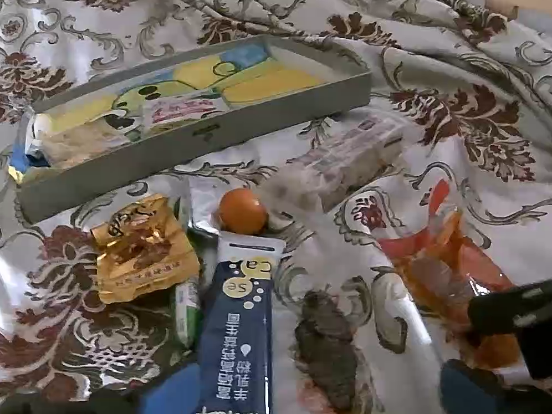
Q: Can you see the gold packet? (yes/no)
A: yes
Q: Jaw opening for the small orange ball?
A: 3.5 centimetres
